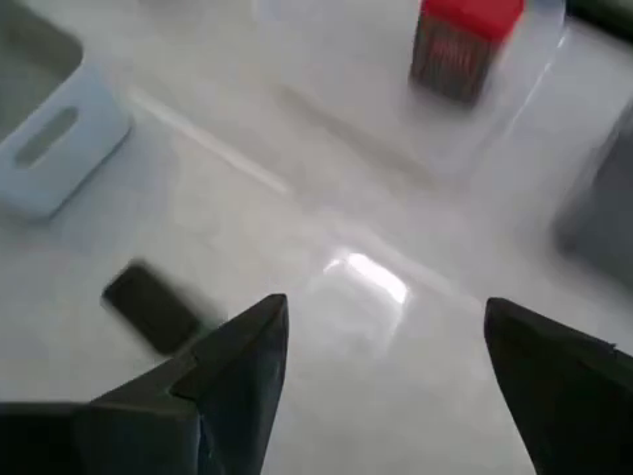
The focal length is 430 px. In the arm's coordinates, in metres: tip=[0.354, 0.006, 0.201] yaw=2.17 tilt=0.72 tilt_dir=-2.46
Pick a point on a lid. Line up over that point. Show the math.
Lid: at (495, 19)
Going straight down, the gripper lands at: (384, 367)
Offset right in the image ~ 0.078 m
Offset up in the image ~ 0.217 m
Image right, in the arm's axes = (cos(yaw), sin(yaw)) = (cos(2.17), sin(2.17)) = (-0.564, 0.826)
Image up, in the arm's axes = (-sin(yaw), cos(yaw)) = (-0.826, -0.564)
Move = offset right * image right + offset up * image up = 0.078 * (-0.564, 0.826) + 0.217 * (-0.826, -0.564) = (-0.223, -0.058) m
Goal = tip + move = (0.354, 0.006) + (-0.223, -0.058) = (0.131, -0.052) m
Length of the move = sqrt((-0.223)**2 + (-0.058)**2) = 0.230 m
Already lined up (within 0.02 m)? 0.230 >= 0.02, so no
